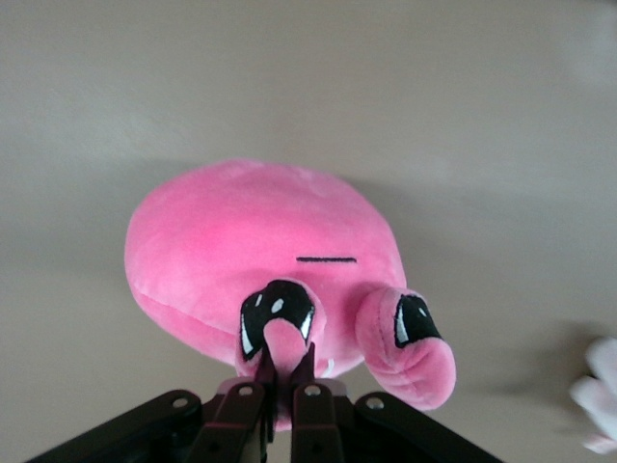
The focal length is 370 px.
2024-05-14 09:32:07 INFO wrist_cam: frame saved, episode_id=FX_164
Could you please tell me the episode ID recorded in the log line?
The episode ID recorded in the log line is FX_164.
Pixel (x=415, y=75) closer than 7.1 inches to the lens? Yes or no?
No.
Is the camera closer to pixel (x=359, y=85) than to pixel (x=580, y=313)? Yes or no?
Yes.
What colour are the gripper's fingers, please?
Black
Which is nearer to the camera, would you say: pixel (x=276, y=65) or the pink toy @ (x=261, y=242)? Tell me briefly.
That would be the pink toy @ (x=261, y=242).
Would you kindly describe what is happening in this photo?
A black two-fingered gripper is at a soft pink plush toy with two large black-and-white eyes on stubby stalks, and part of the toy is between its fingertips. The toy rests against a plain greyish-beige surface. A pale object is partly visible at the right edge.
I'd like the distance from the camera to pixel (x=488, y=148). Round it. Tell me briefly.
It's roughly 16 inches from the lens.
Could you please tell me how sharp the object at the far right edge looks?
Rather blurry
